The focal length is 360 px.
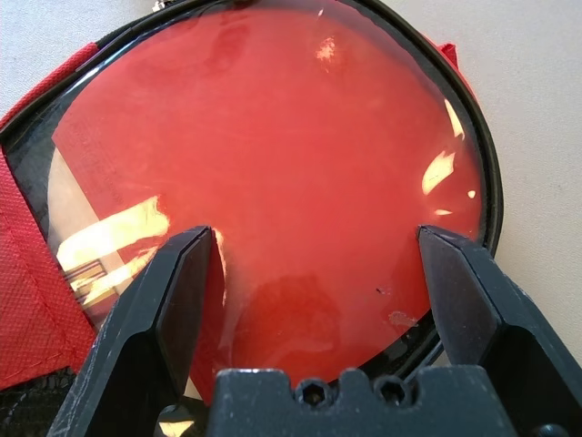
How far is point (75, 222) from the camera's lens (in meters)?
0.13

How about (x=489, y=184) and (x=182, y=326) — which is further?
(x=489, y=184)

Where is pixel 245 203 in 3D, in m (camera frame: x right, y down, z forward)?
(-0.015, -0.005, 0.134)

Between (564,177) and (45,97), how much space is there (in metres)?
0.21

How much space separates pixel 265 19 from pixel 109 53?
0.07 metres

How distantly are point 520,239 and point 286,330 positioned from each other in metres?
0.10

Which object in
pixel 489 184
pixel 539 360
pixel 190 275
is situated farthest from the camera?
pixel 489 184

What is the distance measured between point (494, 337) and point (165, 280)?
7.8 centimetres

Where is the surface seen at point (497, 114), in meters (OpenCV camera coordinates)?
(0.093, -0.045, 0.155)

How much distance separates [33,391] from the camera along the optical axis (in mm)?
111

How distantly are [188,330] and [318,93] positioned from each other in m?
0.11

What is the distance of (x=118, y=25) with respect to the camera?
16.7 centimetres

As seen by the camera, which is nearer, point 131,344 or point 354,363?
point 131,344

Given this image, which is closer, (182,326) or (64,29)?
(182,326)

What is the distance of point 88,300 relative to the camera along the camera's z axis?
121 mm

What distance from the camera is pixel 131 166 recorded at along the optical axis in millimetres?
136

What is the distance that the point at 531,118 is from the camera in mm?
154

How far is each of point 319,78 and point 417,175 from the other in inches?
2.26

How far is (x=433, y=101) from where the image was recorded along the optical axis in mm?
153

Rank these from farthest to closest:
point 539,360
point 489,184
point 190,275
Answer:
1. point 489,184
2. point 190,275
3. point 539,360

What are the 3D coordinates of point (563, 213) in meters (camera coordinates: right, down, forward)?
(0.110, -0.002, 0.141)

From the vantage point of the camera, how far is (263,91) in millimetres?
148

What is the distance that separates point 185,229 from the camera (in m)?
0.12
